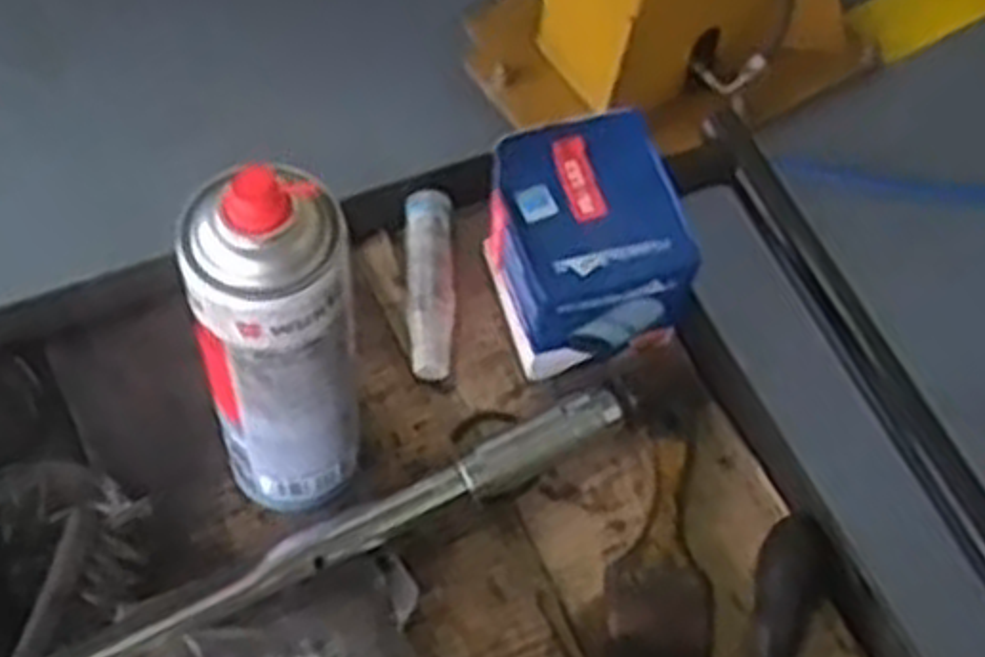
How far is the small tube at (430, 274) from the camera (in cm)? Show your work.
Edge pixels: (428, 188), (432, 384)
Actual size ≈ 10.4 cm
Size in the image = sqrt((432 - 428)^2 + (384 - 188)^2) = 196 px
Focal length ≈ 1400 px
Distance = focal length * actual size / size in the image = 1400 * 10.4 / 196 = 74.3 cm
